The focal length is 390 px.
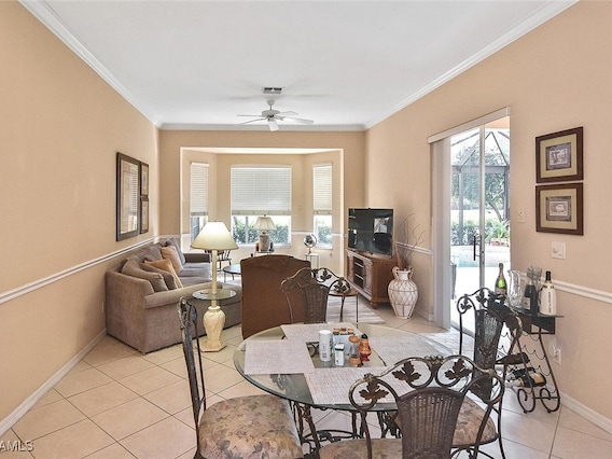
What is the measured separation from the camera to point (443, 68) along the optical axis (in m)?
4.22

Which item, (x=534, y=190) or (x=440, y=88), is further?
(x=440, y=88)

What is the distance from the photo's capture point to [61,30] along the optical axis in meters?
3.21

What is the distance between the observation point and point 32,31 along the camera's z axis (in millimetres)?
2832

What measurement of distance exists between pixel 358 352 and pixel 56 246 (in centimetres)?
265

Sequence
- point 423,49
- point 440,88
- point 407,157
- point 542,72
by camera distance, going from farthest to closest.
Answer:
point 407,157 > point 440,88 > point 423,49 > point 542,72

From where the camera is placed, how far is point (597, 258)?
2.62 meters

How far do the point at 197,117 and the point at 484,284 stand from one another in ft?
16.4

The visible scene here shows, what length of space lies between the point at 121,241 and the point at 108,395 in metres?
2.32

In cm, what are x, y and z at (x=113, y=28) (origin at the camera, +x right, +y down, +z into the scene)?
(-162, -169, 328)

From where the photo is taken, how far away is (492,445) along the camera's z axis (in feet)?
7.95

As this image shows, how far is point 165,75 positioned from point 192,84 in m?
0.37

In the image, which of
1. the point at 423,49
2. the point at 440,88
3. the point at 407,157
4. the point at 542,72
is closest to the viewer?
the point at 542,72

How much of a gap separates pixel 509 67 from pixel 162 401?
13.0ft

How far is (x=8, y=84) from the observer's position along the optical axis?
254cm

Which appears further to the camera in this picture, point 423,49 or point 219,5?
point 423,49

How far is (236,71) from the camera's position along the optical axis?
4.30 m

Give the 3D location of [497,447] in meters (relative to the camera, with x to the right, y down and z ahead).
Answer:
(1.17, 1.34, 2.40)

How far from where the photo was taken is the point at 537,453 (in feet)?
7.57

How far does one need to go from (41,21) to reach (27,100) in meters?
0.69

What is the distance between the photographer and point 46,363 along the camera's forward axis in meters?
3.06

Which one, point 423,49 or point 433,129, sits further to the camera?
point 433,129

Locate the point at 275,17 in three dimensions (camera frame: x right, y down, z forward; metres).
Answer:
(-0.24, -1.68, 3.10)
